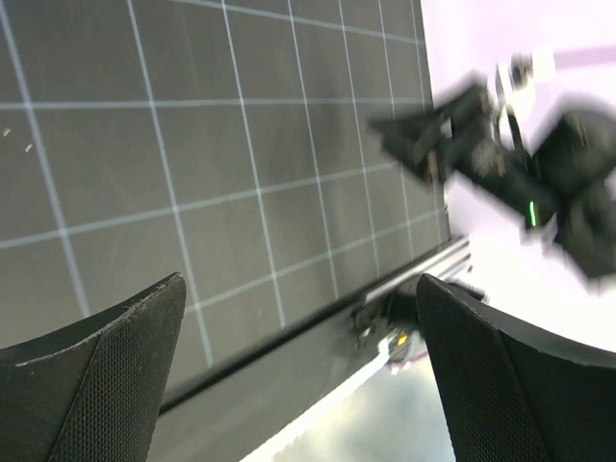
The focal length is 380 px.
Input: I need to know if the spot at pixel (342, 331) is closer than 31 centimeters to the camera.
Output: no
